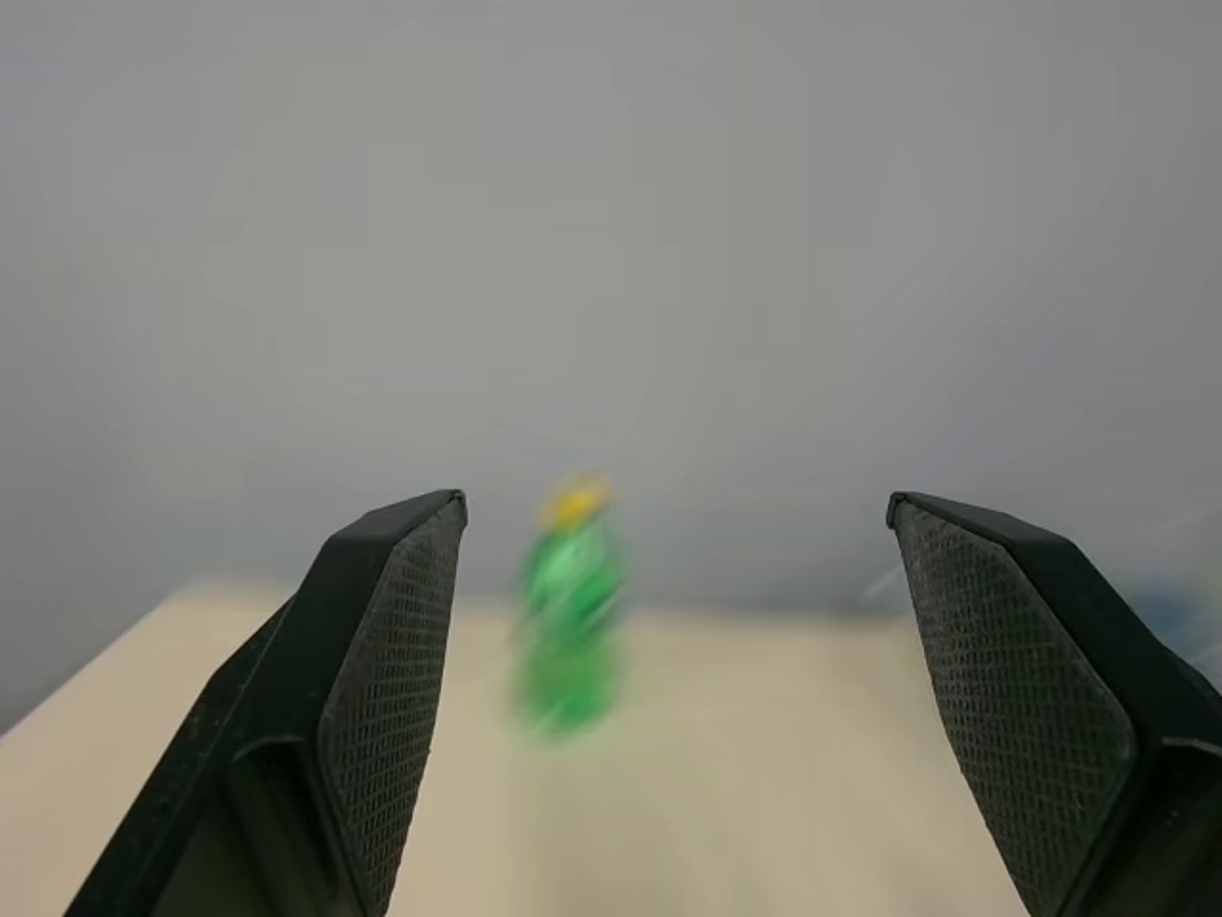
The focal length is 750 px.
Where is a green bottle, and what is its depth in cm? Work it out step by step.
Location: (568, 610)
Opposite edges: (524, 606), (616, 610)
Size in pixels = √((616 - 524)² + (610 - 606)²) = 92 px
Physical size ≈ 6.1 cm
Depth = focal length × physical size / size in pixels = 750 × 6.1 / 92 = 49.7 cm
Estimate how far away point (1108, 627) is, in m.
0.065
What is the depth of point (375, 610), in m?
0.070
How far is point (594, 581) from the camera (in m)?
0.479
